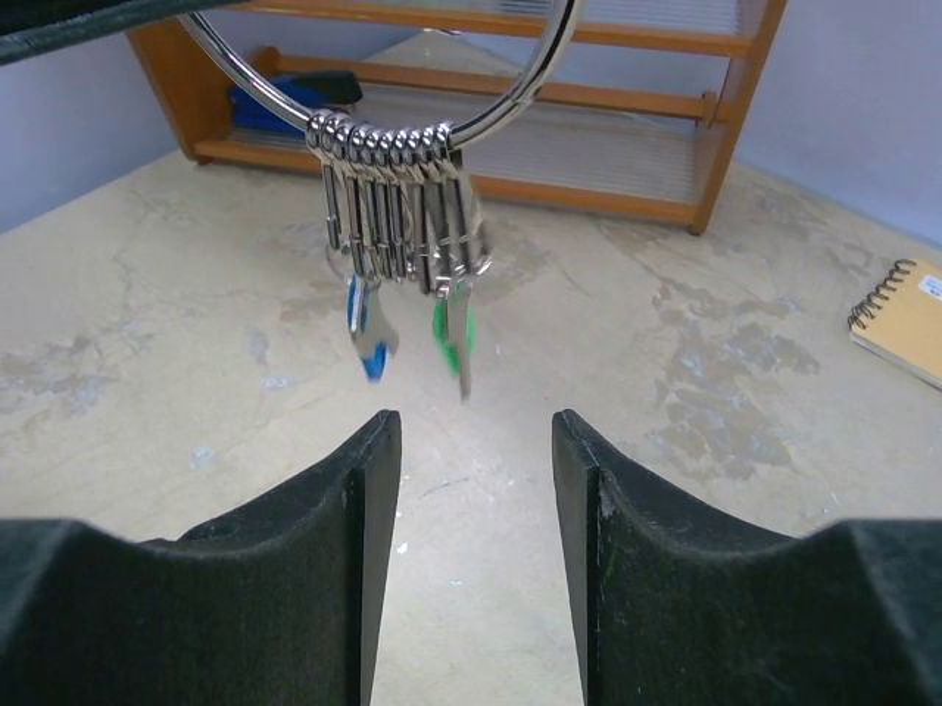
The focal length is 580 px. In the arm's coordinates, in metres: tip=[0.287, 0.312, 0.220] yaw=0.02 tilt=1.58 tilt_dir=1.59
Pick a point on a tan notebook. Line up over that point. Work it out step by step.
Tan notebook: pixel (898, 322)
Where the gripper would land: (492, 633)
Error right in the image ≈ 0.297 m
Error up in the image ≈ 0.203 m
Image right, in the arm's axes = (cos(yaw), sin(yaw)) = (cos(0.02), sin(0.02)) = (1.000, 0.020)
Image up, in the arm's axes = (-sin(yaw), cos(yaw)) = (-0.020, 1.000)
Move = error right · image right + error up · image up = 0.297 · (1.000, 0.020) + 0.203 · (-0.020, 1.000) = (0.293, 0.209) m
New position = tip + move = (0.287, 0.312) + (0.293, 0.209) = (0.580, 0.521) m
Distance to move = √(0.293² + 0.209²) = 0.360 m
Lined up before the move (within 0.02 m)? 0.360 ≥ 0.02, so no
